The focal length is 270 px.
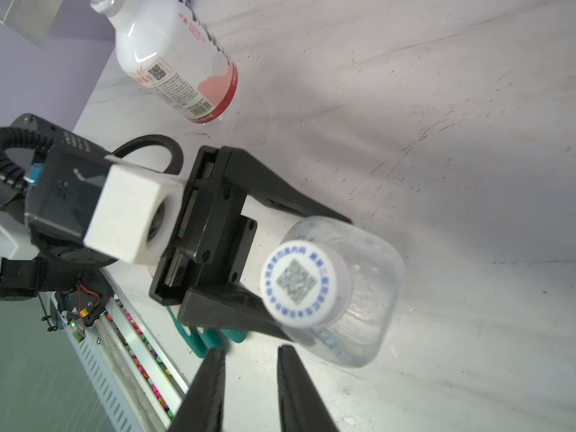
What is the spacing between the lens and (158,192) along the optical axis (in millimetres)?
90

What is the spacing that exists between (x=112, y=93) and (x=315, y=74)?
43.4cm

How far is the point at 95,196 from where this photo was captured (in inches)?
3.39

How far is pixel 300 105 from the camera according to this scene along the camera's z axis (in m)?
0.34

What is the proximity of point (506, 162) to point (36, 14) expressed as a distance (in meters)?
0.63

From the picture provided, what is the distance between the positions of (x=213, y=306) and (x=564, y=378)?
26.1cm

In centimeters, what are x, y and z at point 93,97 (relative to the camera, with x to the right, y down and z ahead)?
(-43.0, -24.4, 52.5)

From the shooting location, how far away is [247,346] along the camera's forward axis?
310 mm

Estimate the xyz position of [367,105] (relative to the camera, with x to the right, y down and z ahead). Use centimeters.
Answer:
(8.6, -11.6, 31.4)

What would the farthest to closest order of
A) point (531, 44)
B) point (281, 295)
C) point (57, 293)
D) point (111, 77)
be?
point (111, 77)
point (57, 293)
point (531, 44)
point (281, 295)

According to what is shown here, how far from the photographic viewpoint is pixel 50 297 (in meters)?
0.46

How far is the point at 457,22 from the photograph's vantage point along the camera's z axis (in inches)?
11.74

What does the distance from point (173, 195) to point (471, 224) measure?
0.856ft

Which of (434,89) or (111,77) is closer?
(434,89)

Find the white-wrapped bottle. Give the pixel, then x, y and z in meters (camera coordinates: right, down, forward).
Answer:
(172,54), at (-0.089, -0.116, 0.191)

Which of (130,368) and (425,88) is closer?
(425,88)

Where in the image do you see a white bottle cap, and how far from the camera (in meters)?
(305, 283), 0.097 meters

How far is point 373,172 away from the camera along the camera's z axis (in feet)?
0.98

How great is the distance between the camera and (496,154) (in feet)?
0.88
